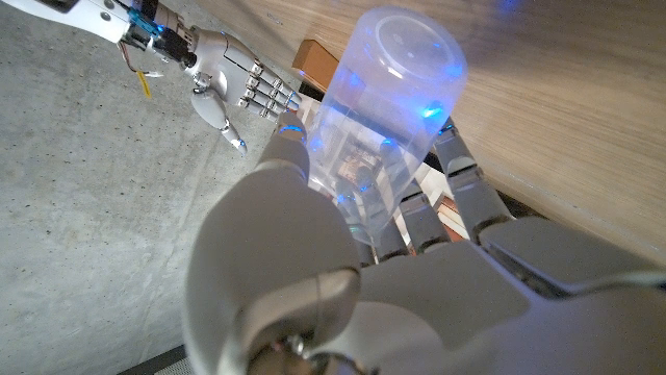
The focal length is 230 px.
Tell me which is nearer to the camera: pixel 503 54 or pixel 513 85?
pixel 503 54

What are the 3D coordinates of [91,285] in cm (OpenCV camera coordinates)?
(-88.1, 28.9, 83.6)

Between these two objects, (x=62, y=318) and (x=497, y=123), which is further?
(x=62, y=318)

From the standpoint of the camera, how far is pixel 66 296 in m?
0.794

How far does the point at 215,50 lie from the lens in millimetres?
330

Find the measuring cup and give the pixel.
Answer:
[387, 136]

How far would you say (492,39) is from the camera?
121 millimetres

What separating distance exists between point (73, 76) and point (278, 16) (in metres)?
0.604

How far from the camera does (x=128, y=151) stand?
0.706 metres

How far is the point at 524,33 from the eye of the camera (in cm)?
10.7

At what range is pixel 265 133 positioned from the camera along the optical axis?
1.030 m

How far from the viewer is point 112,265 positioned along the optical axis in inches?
33.54

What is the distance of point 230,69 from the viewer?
35.7 cm

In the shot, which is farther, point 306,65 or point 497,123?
point 306,65

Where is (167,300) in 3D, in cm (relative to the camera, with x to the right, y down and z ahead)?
(-82.0, 45.7, 113.2)

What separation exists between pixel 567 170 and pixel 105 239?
116.2cm

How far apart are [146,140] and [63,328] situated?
0.740 m

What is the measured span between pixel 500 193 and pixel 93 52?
101.2 cm
